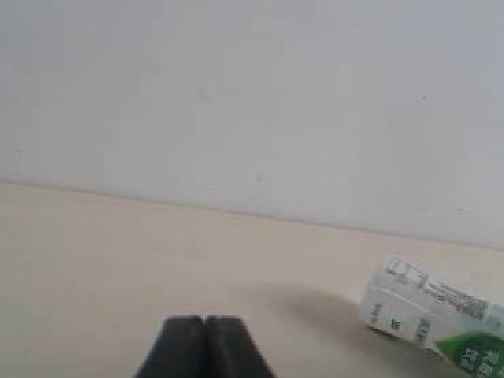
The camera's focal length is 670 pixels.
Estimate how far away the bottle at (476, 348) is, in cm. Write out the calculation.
True span ≈ 5.8 cm
Opposite edges: (465, 372), (498, 306)
Apparent span = √((498 - 465)² + (372 - 306)²) = 74 px
Depth = focal length · true span / apparent span = 670 · 5.8 / 74 = 52.5 cm
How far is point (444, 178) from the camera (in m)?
0.767
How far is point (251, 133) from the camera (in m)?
0.703
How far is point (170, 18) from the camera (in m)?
0.634
